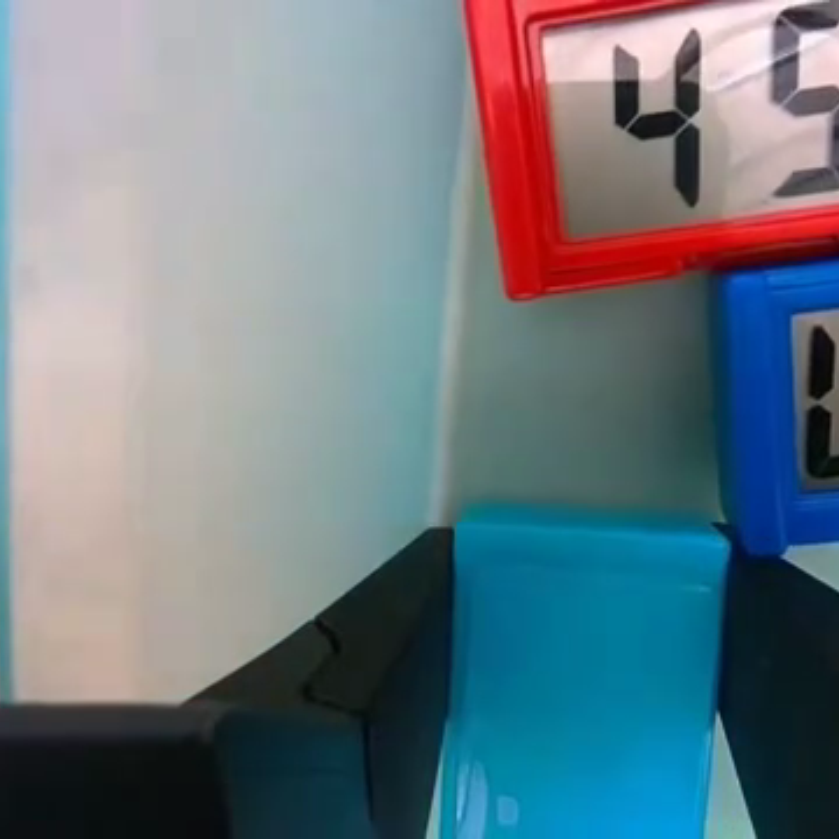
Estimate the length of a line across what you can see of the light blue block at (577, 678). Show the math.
Physical span ≈ 3.0 cm
Edge pixels: (455, 672), (714, 685)
Span in the image = √((714 − 455)² + (685 − 672)²) = 259 px
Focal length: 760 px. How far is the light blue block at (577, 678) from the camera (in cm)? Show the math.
Distance = focal length × physical span / span in the image = 760 × 3.0 / 259 = 8.8 cm
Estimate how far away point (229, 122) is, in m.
0.092
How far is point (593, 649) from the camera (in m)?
0.088
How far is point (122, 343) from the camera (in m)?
0.100
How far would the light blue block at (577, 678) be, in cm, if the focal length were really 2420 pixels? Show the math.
Distance = focal length × physical span / span in the image = 2420 × 3.0 / 259 = 28.0 cm
